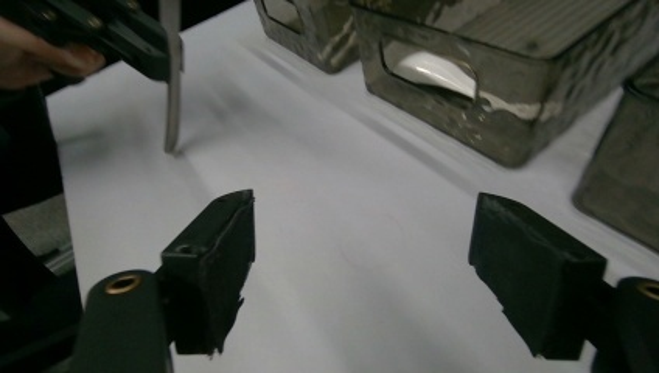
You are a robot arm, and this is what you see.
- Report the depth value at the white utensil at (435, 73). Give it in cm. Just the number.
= 21.5
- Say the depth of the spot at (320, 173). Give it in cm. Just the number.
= 24.8
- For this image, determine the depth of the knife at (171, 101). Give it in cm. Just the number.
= 26.4
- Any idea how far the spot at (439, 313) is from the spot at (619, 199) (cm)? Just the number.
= 10.3
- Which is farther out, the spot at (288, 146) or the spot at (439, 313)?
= spot at (288, 146)
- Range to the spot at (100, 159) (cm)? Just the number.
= 32.7
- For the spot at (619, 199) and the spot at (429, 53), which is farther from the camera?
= spot at (429, 53)
